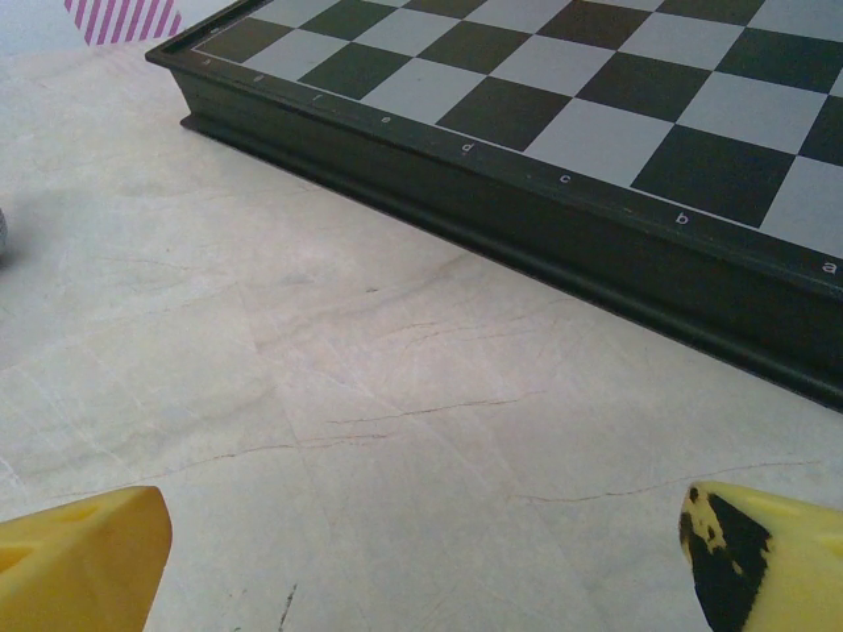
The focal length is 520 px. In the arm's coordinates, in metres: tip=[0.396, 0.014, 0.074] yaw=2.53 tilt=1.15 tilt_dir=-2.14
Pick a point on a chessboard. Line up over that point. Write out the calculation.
Chessboard: pixel (553, 145)
Where the gripper would land: (445, 590)
Offset right in the picture ≈ 0.048 m
Offset up in the picture ≈ 0.135 m
Picture right, in the arm's axes = (cos(yaw), sin(yaw)) = (cos(2.53), sin(2.53)) = (-0.819, 0.574)
Picture up, in the arm's axes = (-sin(yaw), cos(yaw)) = (-0.574, -0.819)
Move = offset right * picture right + offset up * picture up = 0.048 * (-0.819, 0.574) + 0.135 * (-0.574, -0.819) = (-0.117, -0.083) m
New position = tip + move = (0.396, 0.014) + (-0.117, -0.083) = (0.279, -0.069) m
Length of the move = sqrt((-0.117)^2 + (-0.083)^2) = 0.143 m
Lined up already (within 0.02 m)? 0.143 >= 0.02, so no
